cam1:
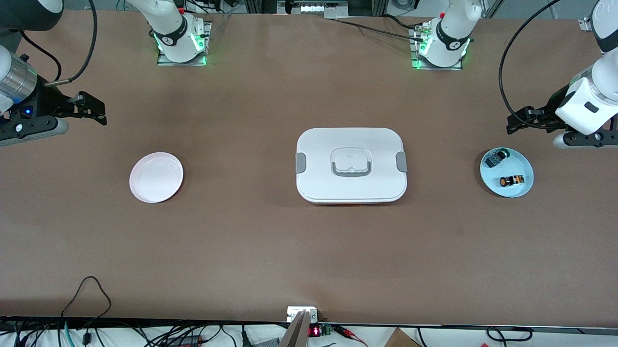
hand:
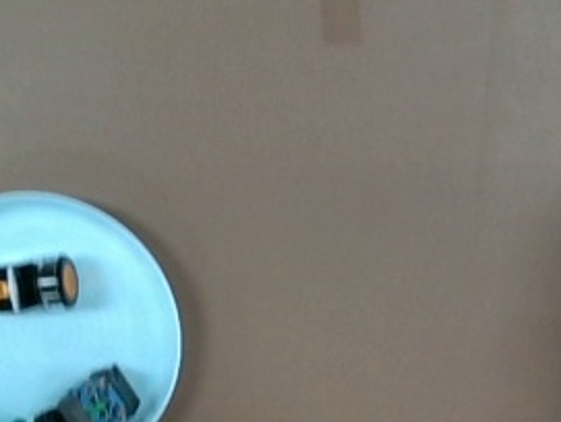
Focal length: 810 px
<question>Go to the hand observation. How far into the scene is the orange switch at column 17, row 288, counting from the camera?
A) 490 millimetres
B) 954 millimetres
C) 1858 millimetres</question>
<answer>A)</answer>
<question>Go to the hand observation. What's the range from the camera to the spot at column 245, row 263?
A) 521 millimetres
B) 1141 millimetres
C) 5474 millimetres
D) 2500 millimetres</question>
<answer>A)</answer>
